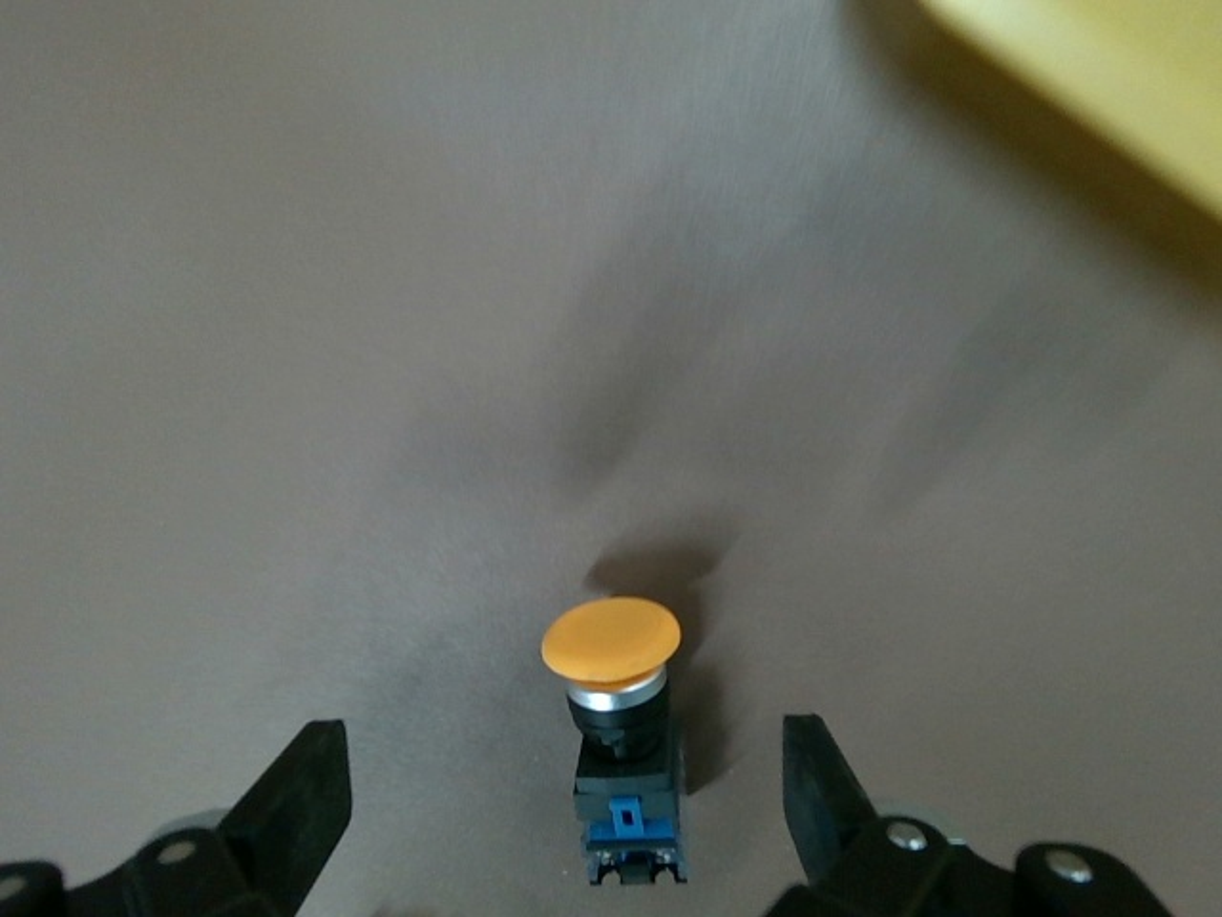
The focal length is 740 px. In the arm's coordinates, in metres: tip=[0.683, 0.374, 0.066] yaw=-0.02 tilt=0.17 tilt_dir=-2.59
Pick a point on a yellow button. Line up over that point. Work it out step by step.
Yellow button: at (608, 640)
Spot straight below the gripper: (584, 680)
Offset right in the picture ≈ 0.005 m
Offset up in the picture ≈ 0.005 m
Picture right, in the arm's axes = (cos(yaw), sin(yaw)) = (cos(-0.02), sin(-0.02)) = (1.000, -0.020)
Picture up, in the arm's axes = (-sin(yaw), cos(yaw)) = (0.020, 1.000)
Move = offset right × picture right + offset up × picture up = 0.005 × (1.000, -0.020) + 0.005 × (0.020, 1.000) = (0.005, 0.005) m
New position = tip + move = (0.683, 0.374) + (0.005, 0.005) = (0.688, 0.379) m
Length of the move = √(0.005² + 0.005²) = 0.007 m
Already lined up (within 0.02 m)? 0.007 < 0.02, so yes
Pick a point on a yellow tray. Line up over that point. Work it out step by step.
Yellow tray: at (1131, 67)
Spot straight below the gripper: (584, 680)
Offset right in the picture ≈ 0.130 m
Offset up in the picture ≈ 0.149 m
Picture right, in the arm's axes = (cos(yaw), sin(yaw)) = (cos(-0.02), sin(-0.02)) = (1.000, -0.020)
Picture up, in the arm's axes = (-sin(yaw), cos(yaw)) = (0.020, 1.000)
Move = offset right × picture right + offset up × picture up = 0.130 × (1.000, -0.020) + 0.149 × (0.020, 1.000) = (0.133, 0.146) m
New position = tip + move = (0.683, 0.374) + (0.133, 0.146) = (0.816, 0.520) m
Length of the move = √(0.133² + 0.146²) = 0.197 m
Already lined up (within 0.02 m)? 0.197 ≥ 0.02, so no
